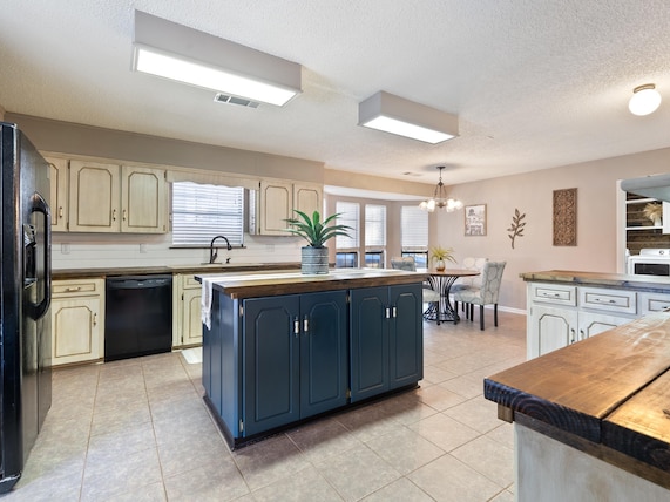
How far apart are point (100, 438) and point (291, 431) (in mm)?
1179

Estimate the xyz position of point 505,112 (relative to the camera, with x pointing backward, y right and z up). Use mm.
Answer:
(-3299, 1645, 1343)

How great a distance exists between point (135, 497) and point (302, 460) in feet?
2.65

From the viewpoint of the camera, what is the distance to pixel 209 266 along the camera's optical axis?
4.06 metres

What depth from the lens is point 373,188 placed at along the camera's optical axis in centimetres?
638

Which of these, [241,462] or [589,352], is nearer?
[589,352]

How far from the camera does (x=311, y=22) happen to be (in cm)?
203

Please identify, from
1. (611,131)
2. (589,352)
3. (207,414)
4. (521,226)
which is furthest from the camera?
(521,226)

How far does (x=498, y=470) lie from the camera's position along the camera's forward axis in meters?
1.82

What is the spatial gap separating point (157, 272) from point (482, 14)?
3.62 metres

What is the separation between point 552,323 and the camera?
2740 mm

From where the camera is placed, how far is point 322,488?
170 cm

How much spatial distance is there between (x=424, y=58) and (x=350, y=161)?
9.74ft

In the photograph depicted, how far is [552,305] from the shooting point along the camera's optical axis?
2.74 metres

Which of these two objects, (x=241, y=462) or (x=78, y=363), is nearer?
(x=241, y=462)

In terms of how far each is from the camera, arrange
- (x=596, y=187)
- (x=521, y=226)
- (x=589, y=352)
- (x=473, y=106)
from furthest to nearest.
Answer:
(x=521, y=226) > (x=596, y=187) > (x=473, y=106) > (x=589, y=352)

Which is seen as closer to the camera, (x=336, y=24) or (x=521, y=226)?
(x=336, y=24)

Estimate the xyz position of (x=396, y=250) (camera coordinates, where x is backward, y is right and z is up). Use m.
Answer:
(-7.81, 1.39, 0.02)

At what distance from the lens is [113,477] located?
5.98ft

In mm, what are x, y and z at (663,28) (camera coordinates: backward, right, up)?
(-1998, 1945, 1316)

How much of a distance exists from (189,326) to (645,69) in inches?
185

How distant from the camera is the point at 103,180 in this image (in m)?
3.80

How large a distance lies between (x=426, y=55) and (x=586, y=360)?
2.23 metres
